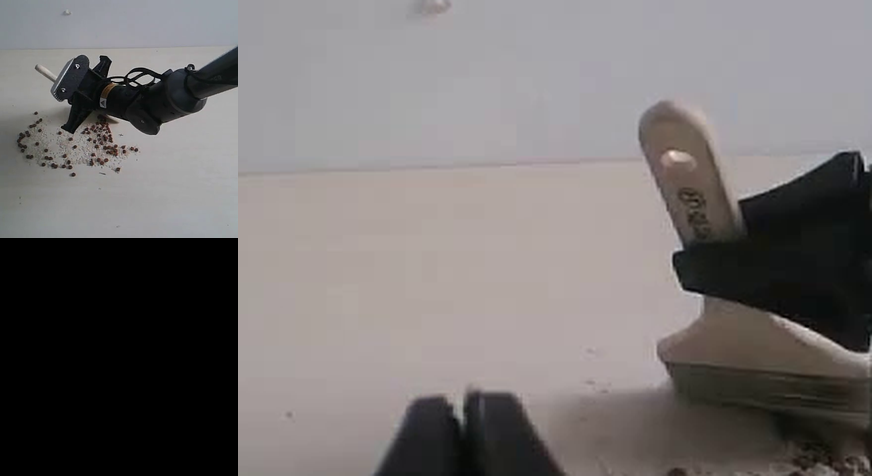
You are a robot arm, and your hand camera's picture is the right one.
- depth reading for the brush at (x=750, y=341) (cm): 45
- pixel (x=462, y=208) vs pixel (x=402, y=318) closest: pixel (x=402, y=318)
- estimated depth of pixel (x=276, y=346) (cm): 50
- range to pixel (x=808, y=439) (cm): 48
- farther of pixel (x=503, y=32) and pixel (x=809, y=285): pixel (x=503, y=32)
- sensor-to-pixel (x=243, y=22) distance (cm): 64
